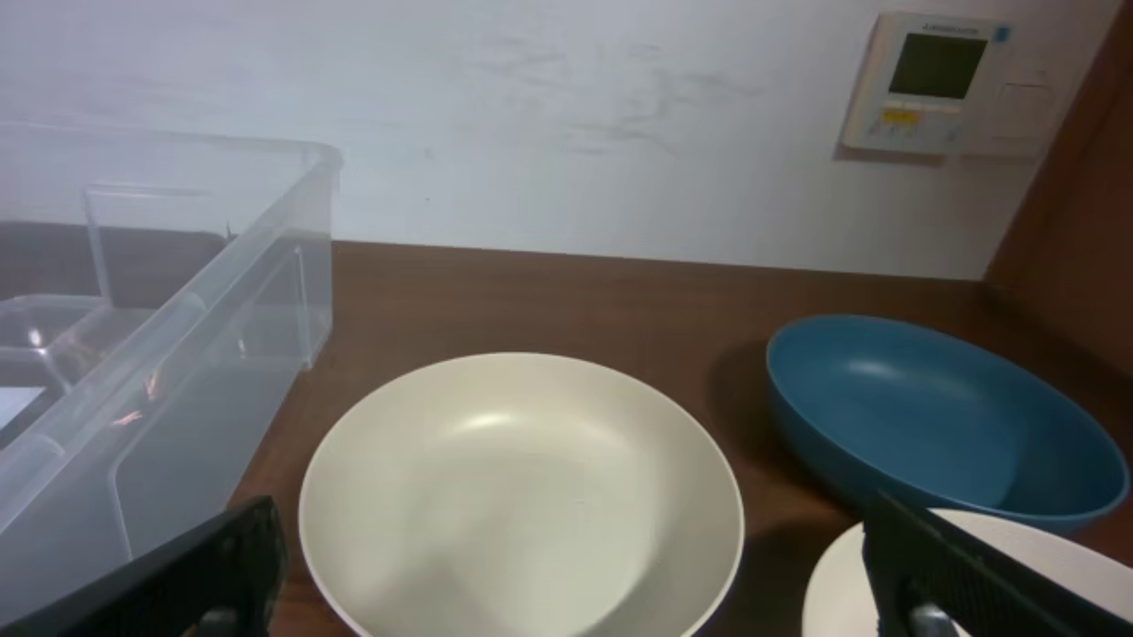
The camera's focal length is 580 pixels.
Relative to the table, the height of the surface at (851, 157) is 13 centimeters.
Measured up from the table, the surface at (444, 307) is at 0 centimeters.
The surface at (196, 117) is 12 centimeters above the table.
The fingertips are 17 centimeters off the table.
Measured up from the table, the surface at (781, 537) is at 0 centimeters.
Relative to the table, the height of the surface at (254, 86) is 15 centimeters.
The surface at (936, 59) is 23 centimeters above the table.
